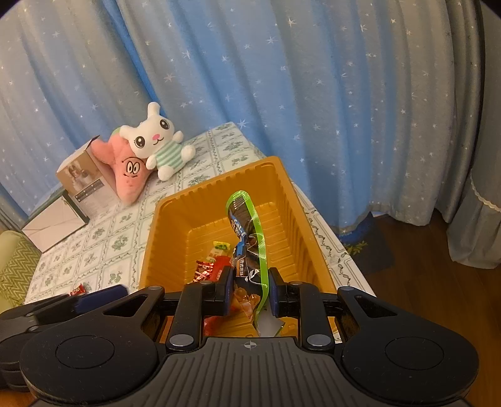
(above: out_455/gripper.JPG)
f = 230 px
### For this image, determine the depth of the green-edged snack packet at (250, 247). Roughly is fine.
144 millimetres

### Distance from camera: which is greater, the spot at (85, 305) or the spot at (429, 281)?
The spot at (429, 281)

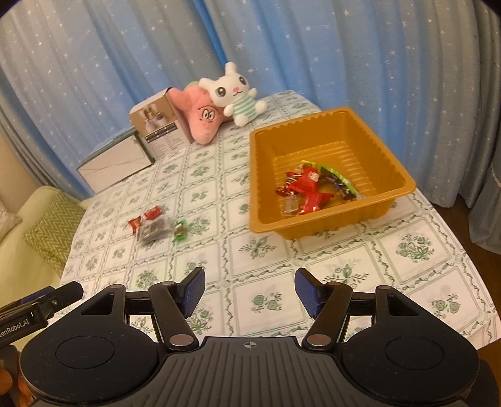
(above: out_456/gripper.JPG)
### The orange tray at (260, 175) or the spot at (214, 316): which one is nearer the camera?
The spot at (214, 316)

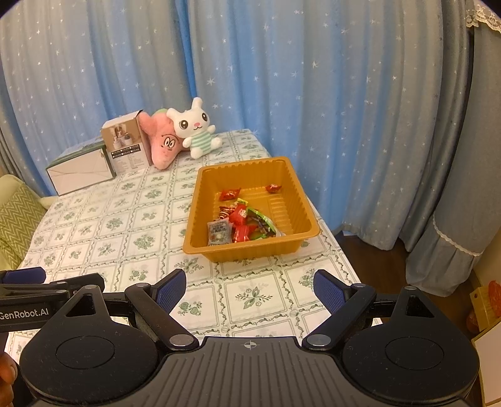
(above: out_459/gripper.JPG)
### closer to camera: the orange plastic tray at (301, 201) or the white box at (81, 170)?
The orange plastic tray

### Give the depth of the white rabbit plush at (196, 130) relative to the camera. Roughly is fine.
677 millimetres

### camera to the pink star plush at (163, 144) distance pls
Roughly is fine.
694 millimetres

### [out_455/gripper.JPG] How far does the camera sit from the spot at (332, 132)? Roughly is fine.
745 millimetres

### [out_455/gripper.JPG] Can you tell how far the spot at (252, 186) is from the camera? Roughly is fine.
364 millimetres

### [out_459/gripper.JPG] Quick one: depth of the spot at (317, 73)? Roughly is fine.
751 millimetres

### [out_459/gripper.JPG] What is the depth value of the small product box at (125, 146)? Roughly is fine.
670 millimetres

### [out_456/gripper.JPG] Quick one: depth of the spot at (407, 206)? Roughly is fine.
285 millimetres

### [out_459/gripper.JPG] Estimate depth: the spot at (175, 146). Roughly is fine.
717 millimetres

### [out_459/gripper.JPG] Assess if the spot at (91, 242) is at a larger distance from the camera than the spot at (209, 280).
Yep

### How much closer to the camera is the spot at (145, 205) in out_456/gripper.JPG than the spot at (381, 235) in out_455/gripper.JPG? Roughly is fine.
545 millimetres

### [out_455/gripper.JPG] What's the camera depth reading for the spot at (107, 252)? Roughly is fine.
436 millimetres

